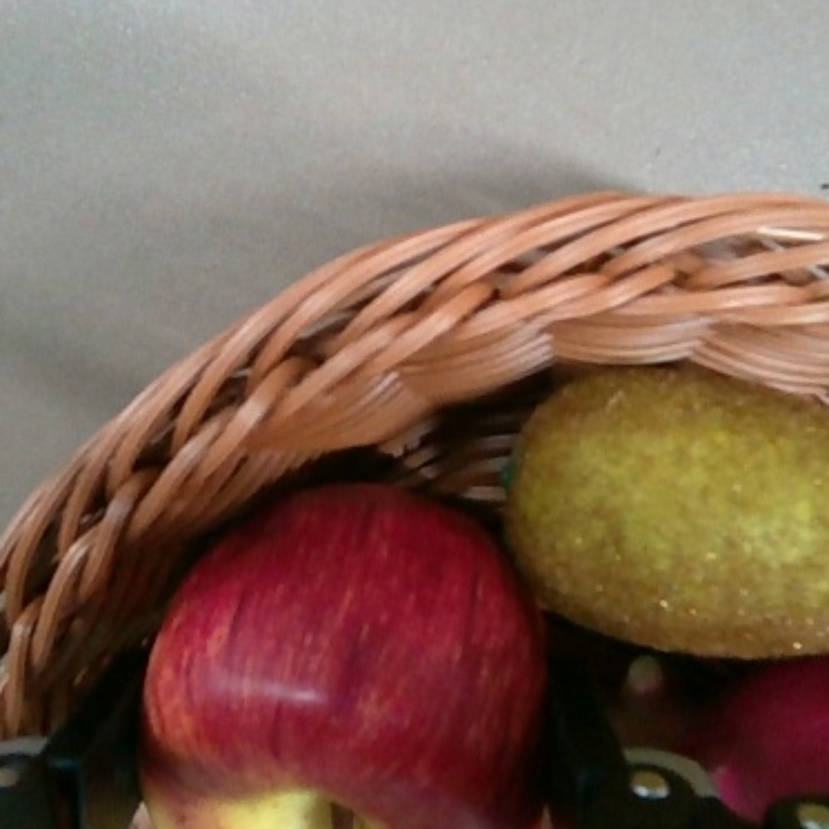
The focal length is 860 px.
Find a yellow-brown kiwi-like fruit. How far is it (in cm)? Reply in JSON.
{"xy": [714, 510], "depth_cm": 12.7}
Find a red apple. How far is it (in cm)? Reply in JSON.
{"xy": [343, 674], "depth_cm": 11.8}
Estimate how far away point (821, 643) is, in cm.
13.4
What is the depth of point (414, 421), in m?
0.162
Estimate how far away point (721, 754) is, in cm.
13.9
